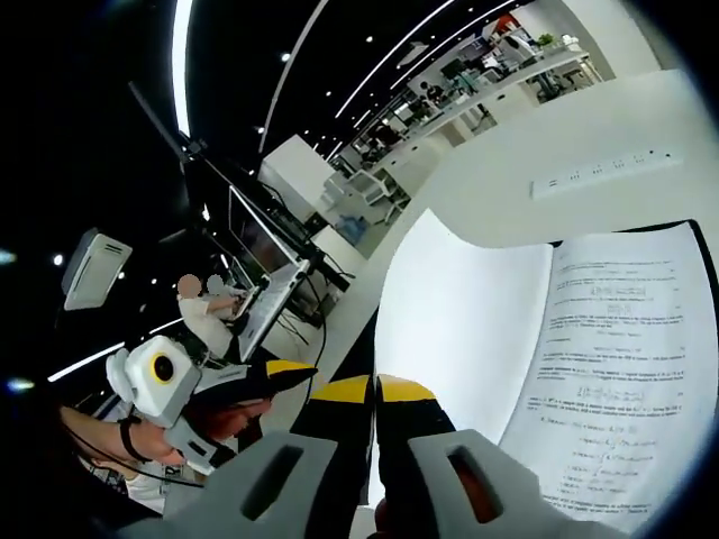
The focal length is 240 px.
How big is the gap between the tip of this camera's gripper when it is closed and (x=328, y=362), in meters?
0.323

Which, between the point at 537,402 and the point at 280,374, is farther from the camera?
the point at 280,374

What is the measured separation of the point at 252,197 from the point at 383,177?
2.935 m

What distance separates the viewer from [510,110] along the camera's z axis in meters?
1.394

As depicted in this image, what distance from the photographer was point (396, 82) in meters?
4.162

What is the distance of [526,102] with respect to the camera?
1.257m

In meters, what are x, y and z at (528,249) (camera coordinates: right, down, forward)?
(0.192, -0.030, 0.238)

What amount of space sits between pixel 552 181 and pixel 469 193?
0.216 meters

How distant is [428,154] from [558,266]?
2447 millimetres

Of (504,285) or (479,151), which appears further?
(479,151)

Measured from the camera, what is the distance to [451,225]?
44.3cm

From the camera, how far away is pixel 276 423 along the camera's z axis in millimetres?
384

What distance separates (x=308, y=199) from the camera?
4.187m

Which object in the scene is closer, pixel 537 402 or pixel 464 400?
pixel 537 402

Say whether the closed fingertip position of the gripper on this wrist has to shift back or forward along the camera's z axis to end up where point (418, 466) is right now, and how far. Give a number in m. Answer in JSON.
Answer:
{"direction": "back", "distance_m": 0.080}

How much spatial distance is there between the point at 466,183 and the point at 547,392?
52.1cm

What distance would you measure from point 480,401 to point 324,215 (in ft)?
14.416

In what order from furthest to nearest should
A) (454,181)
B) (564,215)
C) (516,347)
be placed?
(454,181) → (564,215) → (516,347)

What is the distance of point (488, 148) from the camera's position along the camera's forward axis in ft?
1.908

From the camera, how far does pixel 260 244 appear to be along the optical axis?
59.0cm

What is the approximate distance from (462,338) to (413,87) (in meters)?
5.958

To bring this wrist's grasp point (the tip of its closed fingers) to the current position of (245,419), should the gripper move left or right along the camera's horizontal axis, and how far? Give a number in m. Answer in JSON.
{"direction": "left", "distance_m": 0.127}

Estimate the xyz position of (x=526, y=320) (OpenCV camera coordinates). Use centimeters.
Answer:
(14.5, 4.2, 18.1)

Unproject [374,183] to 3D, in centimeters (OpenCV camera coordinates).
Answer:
(8.0, -122.6, 302.7)

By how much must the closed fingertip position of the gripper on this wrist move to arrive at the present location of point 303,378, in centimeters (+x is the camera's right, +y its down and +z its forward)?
(-6.4, 3.4, 7.3)

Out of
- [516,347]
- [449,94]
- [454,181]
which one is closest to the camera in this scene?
[516,347]

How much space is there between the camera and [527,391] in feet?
0.446
